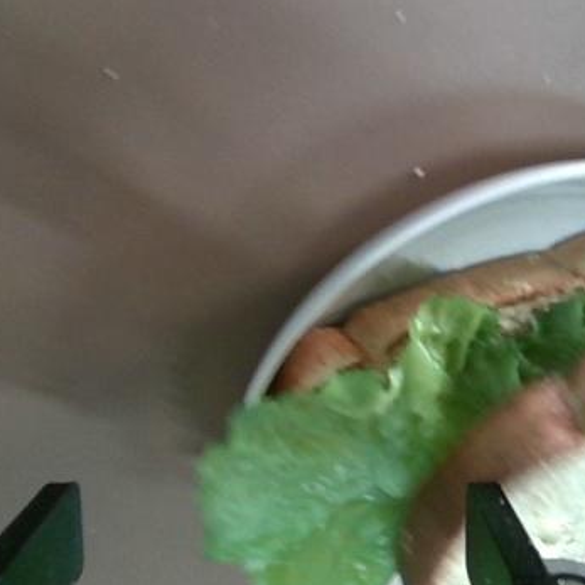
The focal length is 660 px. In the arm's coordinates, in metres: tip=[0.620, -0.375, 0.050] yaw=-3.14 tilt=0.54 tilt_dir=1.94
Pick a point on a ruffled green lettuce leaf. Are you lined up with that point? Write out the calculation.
Ruffled green lettuce leaf: at (329, 486)
Where the gripper would land: (270, 468)
Gap right in the picture ~ 0.014 m
Gap up in the picture ~ -0.006 m
Picture right, in the arm's axes = (cos(yaw), sin(yaw)) = (cos(-3.14), sin(-3.14)) = (-1.000, -0.002)
Picture up, in the arm's axes = (-sin(yaw), cos(yaw)) = (0.002, -1.000)
Move = gap right * picture right + gap up * picture up = 0.014 * (-1.000, -0.002) + (-0.006) * (0.002, -1.000) = (-0.014, 0.006) m
Goal = tip + move = (0.620, -0.375) + (-0.014, 0.006) = (0.606, -0.369) m
Distance to move = sqrt((-0.014)**2 + 0.006**2) = 0.015 m
Lined up (within 0.02 m)? 0.015 < 0.02, so yes
